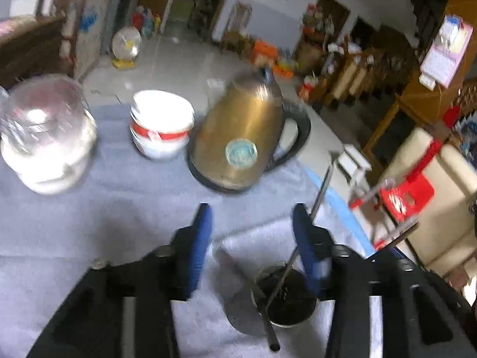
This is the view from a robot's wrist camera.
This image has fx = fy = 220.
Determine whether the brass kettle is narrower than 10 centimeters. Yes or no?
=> No
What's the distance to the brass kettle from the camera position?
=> About 37.0 centimeters
